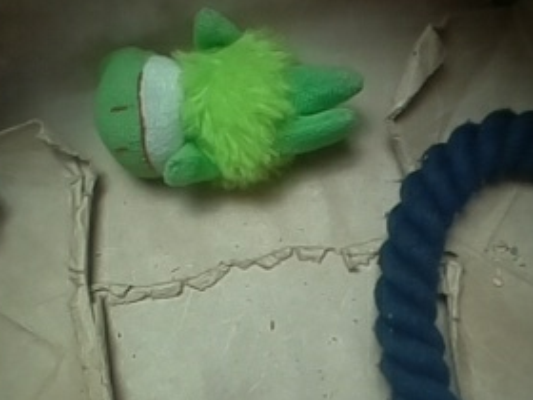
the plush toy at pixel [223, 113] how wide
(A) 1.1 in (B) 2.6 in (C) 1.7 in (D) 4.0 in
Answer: B
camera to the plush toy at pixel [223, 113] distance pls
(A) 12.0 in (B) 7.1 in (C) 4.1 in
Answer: B
